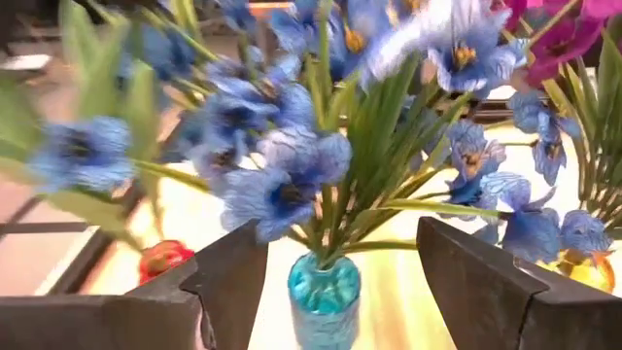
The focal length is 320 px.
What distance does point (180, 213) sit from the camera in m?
0.446

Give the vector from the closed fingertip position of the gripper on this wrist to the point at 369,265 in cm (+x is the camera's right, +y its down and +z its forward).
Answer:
(5.5, 8.3, 25.7)

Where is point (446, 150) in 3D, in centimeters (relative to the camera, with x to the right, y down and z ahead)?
(6.2, -1.3, 14.8)

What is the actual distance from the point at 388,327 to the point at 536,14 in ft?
0.912

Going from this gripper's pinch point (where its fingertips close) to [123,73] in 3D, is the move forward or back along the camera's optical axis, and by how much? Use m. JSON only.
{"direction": "forward", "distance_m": 0.024}

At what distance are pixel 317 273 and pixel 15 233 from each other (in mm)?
2078

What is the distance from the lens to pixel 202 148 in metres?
0.133

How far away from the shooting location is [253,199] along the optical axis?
110mm

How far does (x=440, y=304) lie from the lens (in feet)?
0.297

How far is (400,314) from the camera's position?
318 millimetres

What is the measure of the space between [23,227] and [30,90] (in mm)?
2086

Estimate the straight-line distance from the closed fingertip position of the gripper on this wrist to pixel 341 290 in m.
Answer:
0.153

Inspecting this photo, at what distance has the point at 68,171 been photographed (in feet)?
0.343

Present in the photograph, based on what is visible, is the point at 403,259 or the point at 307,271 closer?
the point at 307,271

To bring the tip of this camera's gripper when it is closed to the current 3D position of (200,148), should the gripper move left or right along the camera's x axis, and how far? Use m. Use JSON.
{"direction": "left", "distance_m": 0.058}

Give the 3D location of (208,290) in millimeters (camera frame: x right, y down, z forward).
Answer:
(-21, 22, 61)

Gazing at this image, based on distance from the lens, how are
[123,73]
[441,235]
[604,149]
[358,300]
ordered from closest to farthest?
[441,235] → [123,73] → [604,149] → [358,300]

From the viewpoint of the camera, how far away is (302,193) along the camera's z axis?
0.114 metres

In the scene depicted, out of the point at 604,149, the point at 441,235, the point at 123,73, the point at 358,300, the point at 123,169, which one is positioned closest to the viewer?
the point at 441,235

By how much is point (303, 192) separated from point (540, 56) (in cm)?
15.0

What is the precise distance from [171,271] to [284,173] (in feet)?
0.171

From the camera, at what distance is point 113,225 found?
0.164m

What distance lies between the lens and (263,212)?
110 mm

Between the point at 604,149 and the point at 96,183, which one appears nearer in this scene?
the point at 96,183

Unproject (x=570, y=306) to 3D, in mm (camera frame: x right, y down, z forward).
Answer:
(41, 20, 49)

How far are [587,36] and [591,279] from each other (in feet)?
0.634

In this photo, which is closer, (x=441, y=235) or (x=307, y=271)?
(x=441, y=235)
